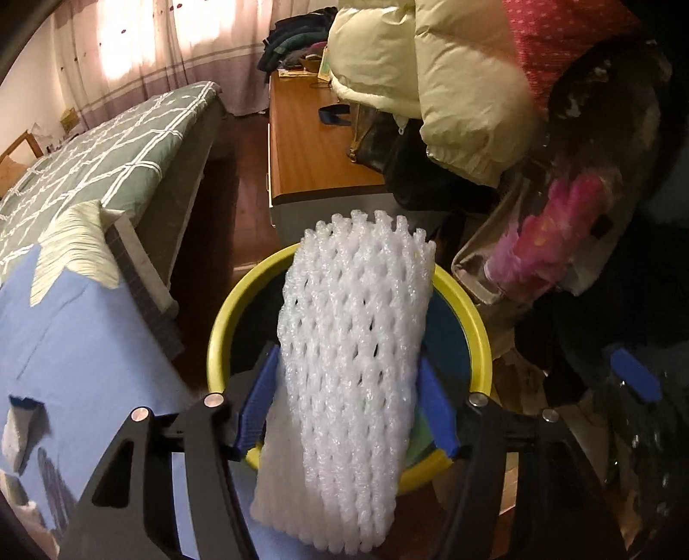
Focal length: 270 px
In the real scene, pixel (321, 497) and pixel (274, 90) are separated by one hundred forty-five centimetres, point to point.
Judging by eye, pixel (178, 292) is one hundred nine centimetres from the camera.
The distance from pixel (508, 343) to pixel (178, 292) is one hundred twenty-eight centimetres.
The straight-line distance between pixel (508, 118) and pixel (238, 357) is thirty centimetres.
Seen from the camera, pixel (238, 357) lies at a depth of twenty-one centimetres.
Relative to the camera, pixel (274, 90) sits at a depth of one hundred three centimetres.
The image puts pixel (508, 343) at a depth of thirty-six centimetres.
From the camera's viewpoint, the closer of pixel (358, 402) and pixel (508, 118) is pixel (358, 402).
